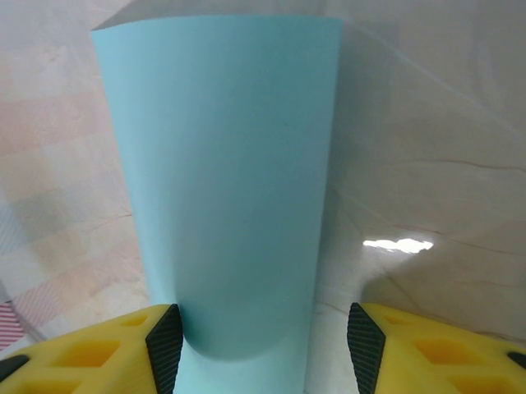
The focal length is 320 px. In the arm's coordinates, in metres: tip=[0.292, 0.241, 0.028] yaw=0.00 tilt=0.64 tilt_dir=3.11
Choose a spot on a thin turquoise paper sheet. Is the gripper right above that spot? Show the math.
Thin turquoise paper sheet: at (222, 100)
Going straight down, the gripper lands at: (264, 319)
Error right in the picture ≈ -0.005 m
Error up in the picture ≈ 0.061 m
Picture right, in the arm's axes = (cos(yaw), sin(yaw)) = (cos(0.00), sin(0.00)) = (1.000, 0.000)
Picture up, in the arm's axes = (-sin(yaw), cos(yaw)) = (0.000, 1.000)
Move = error right · picture right + error up · picture up = -0.005 · (1.000, 0.000) + 0.061 · (0.000, 1.000) = (-0.005, 0.061) m
Target = tip + move = (0.292, 0.241) + (-0.005, 0.061) = (0.287, 0.302) m
Length of the move = √((-0.005)² + 0.061²) = 0.061 m
Lined up (within 0.02 m)? 0.061 ≥ 0.02, so no
